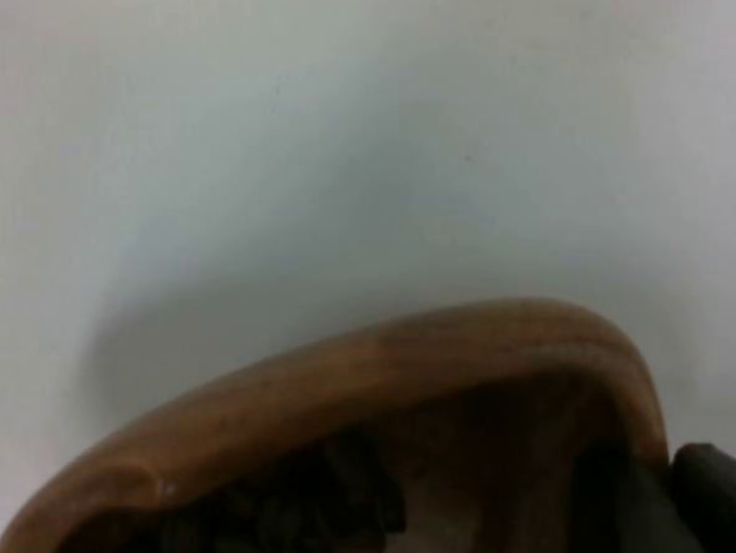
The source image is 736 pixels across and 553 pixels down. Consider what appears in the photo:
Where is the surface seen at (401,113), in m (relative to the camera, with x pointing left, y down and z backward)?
(-0.006, -0.028, -0.134)

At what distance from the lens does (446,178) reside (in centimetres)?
13.6

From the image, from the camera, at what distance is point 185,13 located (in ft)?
0.419

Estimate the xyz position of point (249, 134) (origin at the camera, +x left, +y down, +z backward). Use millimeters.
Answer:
(20, -24, -130)

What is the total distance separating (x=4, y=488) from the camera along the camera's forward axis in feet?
0.420

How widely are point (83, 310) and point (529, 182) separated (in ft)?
0.265

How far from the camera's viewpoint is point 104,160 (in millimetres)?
127

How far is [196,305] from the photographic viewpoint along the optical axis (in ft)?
0.429

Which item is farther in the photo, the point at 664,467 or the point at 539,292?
the point at 539,292

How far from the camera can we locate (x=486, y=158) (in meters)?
0.137

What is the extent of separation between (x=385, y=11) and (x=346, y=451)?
75 millimetres

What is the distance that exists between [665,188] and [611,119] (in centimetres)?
1.6

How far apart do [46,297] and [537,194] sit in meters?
0.087

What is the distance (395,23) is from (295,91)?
0.021 meters

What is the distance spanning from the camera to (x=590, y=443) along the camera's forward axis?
0.123 metres

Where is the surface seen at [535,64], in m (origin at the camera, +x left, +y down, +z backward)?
(-0.030, -0.037, -0.137)

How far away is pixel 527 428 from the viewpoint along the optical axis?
0.127m

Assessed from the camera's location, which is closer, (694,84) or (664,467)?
(664,467)

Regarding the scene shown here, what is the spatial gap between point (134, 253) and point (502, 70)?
2.81 inches

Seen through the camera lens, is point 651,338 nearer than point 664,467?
No

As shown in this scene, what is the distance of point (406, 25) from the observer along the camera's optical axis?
0.437ft
